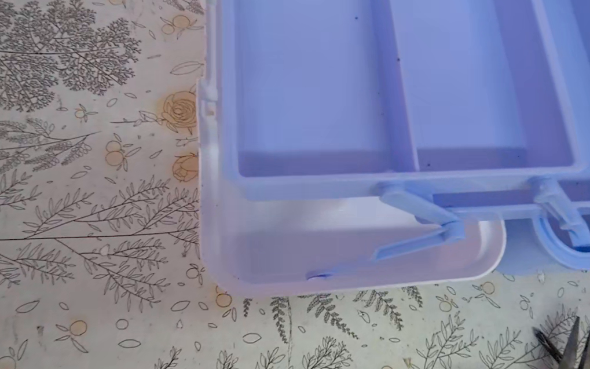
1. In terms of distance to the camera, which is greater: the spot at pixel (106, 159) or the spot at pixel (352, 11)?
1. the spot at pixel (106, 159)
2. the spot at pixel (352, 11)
1. the spot at pixel (106, 159)
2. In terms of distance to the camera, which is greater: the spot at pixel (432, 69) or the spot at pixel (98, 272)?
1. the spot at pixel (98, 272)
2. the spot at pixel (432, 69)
1. the spot at pixel (98, 272)
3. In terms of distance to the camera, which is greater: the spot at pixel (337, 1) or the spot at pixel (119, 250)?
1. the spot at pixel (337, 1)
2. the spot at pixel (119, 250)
2. the spot at pixel (119, 250)
